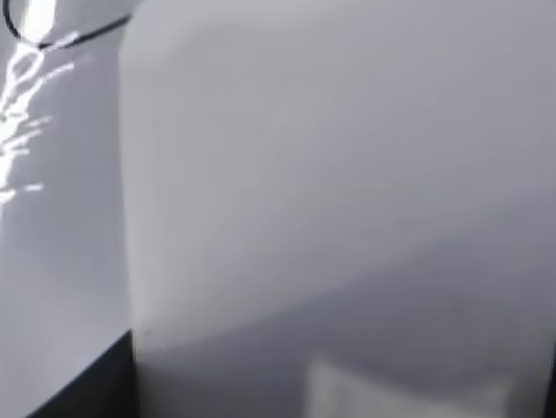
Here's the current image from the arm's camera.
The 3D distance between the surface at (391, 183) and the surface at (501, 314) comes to 2.5 centimetres.
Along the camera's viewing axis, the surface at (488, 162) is 8.7 centimetres out.
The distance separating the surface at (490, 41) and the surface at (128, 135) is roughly 4.8 centimetres.
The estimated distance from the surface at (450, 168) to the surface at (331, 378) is 3.5 centimetres.
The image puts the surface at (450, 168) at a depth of 8.8 centimetres.
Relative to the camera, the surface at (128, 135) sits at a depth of 9.1 centimetres.
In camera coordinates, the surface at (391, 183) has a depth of 8.9 centimetres.
